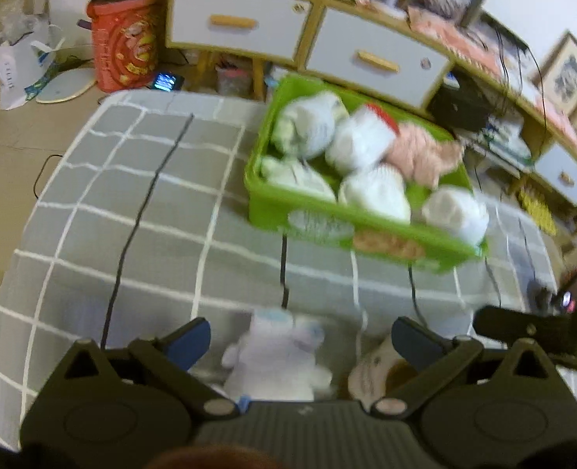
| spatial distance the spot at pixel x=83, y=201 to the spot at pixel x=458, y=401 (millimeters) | 311 |
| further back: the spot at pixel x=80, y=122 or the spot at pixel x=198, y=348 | spot at pixel x=80, y=122 |
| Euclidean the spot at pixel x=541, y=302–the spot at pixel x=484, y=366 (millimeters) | 420 |
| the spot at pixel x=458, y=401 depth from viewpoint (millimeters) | 52 |
